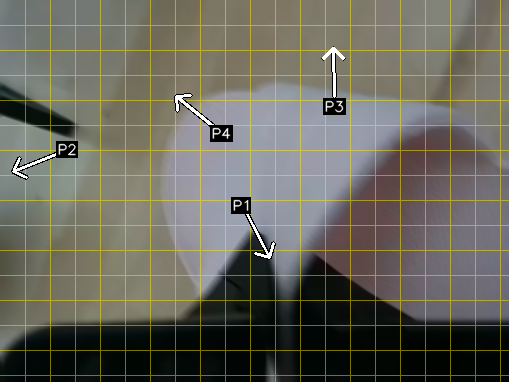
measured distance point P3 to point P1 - 11.7cm
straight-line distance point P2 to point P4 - 15.6cm
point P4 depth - 19.9cm
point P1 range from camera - 8.8cm
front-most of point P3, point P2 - point P3
